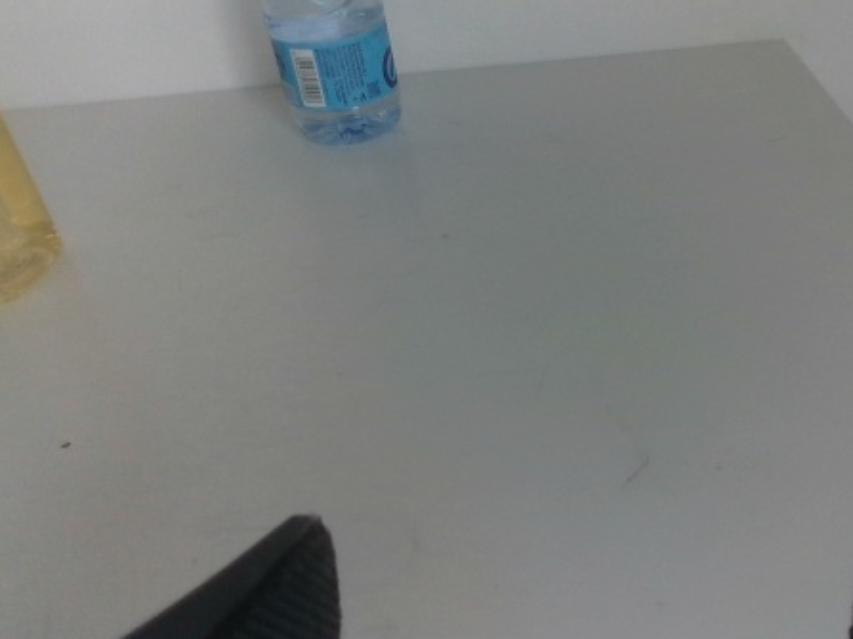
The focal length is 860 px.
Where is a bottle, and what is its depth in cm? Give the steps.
Location: (327, 31)
Edges: (280, 77), (391, 55)
Apparent span = √((391 - 280)² + (77 - 55)²) = 113 px
Actual span ≈ 6.5 cm
Depth = focal length × actual span / apparent span = 860 × 6.5 / 113 = 49.5 cm
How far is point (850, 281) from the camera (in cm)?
37.6
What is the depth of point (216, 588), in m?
0.093
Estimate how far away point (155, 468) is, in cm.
31.5
